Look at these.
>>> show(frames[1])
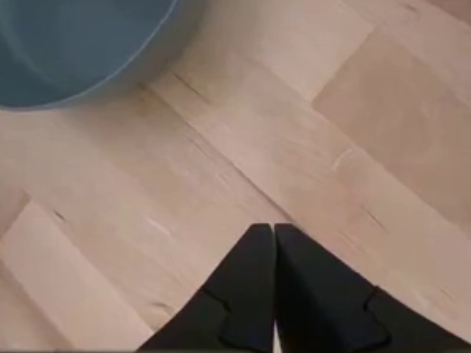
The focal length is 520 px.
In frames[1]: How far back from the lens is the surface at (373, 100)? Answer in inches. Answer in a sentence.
The distance between the lens and the surface at (373, 100) is 9.4 inches.
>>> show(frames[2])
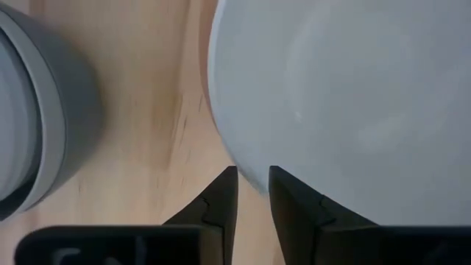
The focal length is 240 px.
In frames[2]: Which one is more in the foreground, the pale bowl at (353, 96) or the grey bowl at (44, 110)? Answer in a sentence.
In the comparison between the pale bowl at (353, 96) and the grey bowl at (44, 110), the closer to the camera is the grey bowl.
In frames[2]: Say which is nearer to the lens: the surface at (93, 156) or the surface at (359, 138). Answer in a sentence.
When the surface at (93, 156) and the surface at (359, 138) are compared by distance to the camera, the closer is the surface at (359, 138).
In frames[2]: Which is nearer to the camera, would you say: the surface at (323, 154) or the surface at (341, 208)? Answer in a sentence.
Comparing how far the surface at (323, 154) and the surface at (341, 208) are from the camera, the nearer is the surface at (341, 208).
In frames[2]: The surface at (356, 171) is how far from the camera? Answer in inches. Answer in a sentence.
The distance from the camera to the surface at (356, 171) comes out to 7.4 inches.
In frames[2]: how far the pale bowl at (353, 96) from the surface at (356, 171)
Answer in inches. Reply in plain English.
Straight-line distance, the pale bowl at (353, 96) to the surface at (356, 171): 2.3 inches.
